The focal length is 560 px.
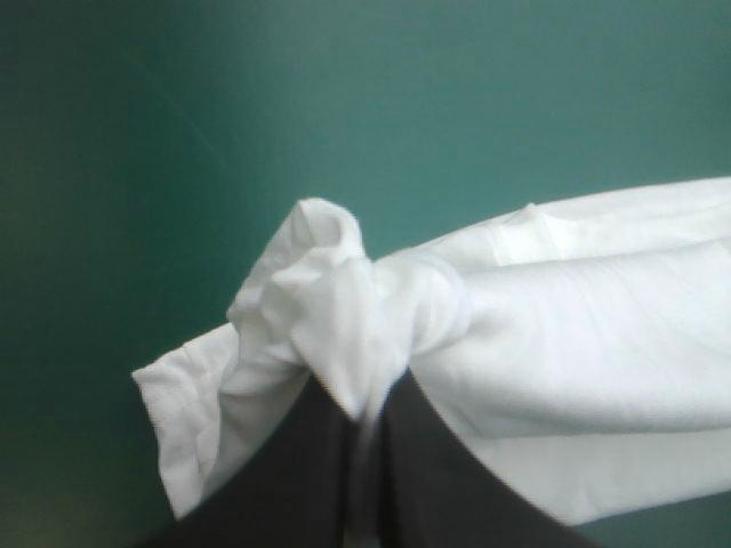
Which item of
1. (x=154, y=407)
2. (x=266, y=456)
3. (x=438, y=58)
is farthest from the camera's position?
(x=438, y=58)

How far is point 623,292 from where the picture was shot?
201mm

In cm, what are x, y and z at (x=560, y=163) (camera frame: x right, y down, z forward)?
(8.7, -3.6, 24.7)

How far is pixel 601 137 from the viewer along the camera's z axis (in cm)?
25.3

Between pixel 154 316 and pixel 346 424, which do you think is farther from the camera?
pixel 154 316

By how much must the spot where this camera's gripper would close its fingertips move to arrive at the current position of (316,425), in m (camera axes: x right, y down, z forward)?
(-0.008, -0.004, -0.033)

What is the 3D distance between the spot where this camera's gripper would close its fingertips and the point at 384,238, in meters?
0.116

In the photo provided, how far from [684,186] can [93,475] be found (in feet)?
0.824

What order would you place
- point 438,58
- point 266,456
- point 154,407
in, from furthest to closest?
1. point 438,58
2. point 154,407
3. point 266,456

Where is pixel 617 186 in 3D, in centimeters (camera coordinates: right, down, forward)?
(11.0, -2.6, 24.5)

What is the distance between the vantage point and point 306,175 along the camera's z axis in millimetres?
238

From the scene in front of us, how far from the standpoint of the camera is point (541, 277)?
19.8 centimetres

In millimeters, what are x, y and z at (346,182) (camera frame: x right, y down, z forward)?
(-6, -27, 238)

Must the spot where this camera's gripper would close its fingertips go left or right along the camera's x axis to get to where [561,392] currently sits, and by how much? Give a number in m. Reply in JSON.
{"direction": "right", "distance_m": 0.062}

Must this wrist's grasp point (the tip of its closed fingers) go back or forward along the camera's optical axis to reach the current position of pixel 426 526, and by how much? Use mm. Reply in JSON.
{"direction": "back", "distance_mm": 59}

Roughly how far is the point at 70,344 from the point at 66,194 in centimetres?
6.1

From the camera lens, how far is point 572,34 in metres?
0.271

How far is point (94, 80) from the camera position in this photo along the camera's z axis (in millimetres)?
247

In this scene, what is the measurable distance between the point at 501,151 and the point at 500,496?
0.648ft

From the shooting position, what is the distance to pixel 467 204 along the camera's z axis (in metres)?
0.238

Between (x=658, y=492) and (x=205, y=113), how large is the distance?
22.9 centimetres

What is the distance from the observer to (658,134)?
25.5 centimetres

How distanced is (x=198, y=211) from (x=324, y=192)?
0.052 meters

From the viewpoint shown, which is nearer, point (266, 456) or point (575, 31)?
point (266, 456)

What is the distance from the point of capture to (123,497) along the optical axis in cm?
19.4

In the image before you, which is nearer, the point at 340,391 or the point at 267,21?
the point at 340,391

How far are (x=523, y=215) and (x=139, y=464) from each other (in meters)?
0.168
